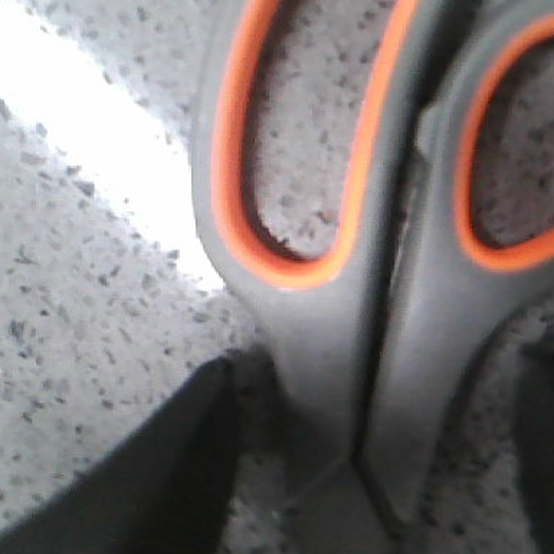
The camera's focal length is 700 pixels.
For the fingers to point straight at the scissors at pixel (380, 324), how much horizontal and vertical travel is needed, in m?
Left by 0.001 m / up by 0.012 m.
Distance from the jaw tips to the scissors at pixel (380, 324) along the approach axis, in m?
0.006 m.
